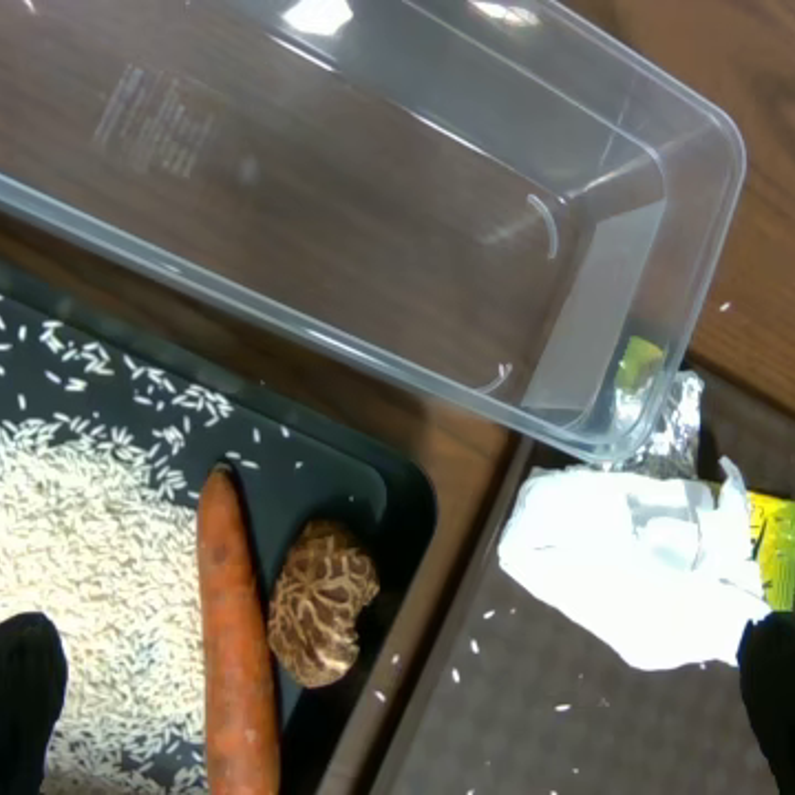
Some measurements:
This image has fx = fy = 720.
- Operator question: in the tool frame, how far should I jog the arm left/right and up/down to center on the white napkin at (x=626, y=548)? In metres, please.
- 0.095 m to the right / 0.122 m down
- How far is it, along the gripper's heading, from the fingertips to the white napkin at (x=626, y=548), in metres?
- Roughly 0.179 m
